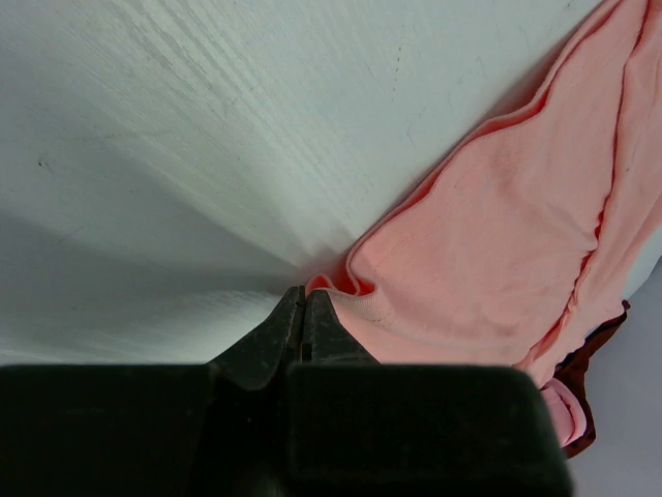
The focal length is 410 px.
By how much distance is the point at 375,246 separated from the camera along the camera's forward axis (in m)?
0.17

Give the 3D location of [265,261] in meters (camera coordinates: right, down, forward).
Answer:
(-0.020, 0.003, 0.138)

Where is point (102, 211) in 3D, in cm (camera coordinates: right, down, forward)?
(-5.3, -1.0, 9.6)

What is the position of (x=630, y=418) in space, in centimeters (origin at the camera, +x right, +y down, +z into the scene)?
(60.4, 32.7, 79.0)

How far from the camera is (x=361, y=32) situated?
108mm

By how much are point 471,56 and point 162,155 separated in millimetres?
107

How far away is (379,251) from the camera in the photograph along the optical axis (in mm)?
169

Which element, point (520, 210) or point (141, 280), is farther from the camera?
point (520, 210)

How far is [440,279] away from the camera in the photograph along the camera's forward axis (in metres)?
0.21

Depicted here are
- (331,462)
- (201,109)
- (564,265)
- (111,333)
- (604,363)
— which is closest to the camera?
(331,462)

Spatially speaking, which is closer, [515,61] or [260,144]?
[260,144]

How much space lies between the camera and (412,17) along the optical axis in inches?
4.50

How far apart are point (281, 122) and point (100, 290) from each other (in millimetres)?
66

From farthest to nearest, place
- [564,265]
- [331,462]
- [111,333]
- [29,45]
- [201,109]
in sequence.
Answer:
[564,265], [111,333], [201,109], [29,45], [331,462]

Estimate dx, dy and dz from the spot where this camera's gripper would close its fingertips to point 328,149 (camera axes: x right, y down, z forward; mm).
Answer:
(7, -48, -24)

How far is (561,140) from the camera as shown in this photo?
206 millimetres

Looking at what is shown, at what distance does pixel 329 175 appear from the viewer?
132mm

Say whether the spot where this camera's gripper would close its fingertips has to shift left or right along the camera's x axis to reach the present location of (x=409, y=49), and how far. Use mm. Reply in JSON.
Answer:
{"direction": "right", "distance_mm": 31}

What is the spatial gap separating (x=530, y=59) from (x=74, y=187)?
0.16 meters

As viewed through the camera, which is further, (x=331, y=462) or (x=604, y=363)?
(x=604, y=363)

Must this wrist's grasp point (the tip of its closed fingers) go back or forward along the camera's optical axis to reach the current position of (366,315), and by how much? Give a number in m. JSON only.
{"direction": "forward", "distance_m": 0.033}

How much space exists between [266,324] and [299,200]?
0.144ft

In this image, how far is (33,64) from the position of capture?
0.07 meters

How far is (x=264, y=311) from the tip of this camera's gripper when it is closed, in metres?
0.02

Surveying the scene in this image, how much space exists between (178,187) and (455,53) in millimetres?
98

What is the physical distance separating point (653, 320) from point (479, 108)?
0.93 m

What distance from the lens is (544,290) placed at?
13.94 inches
